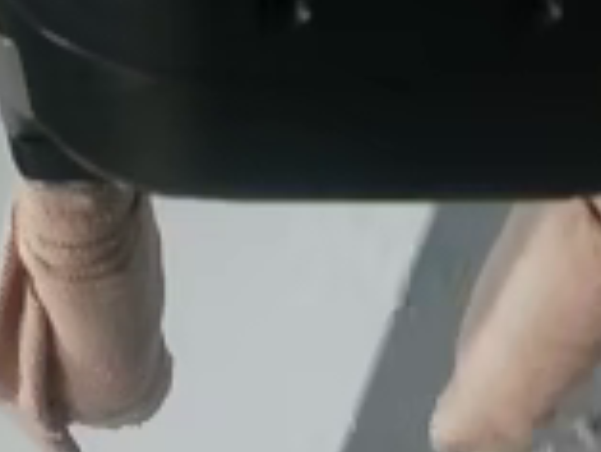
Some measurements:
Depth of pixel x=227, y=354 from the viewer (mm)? 329 mm.
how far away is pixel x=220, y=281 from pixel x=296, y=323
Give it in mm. 30 mm.
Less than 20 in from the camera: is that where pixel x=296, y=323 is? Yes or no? Yes.
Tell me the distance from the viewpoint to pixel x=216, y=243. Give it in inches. 14.0 in.
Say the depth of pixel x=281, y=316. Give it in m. 0.332 m.
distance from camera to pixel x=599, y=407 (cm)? 28.9 cm.
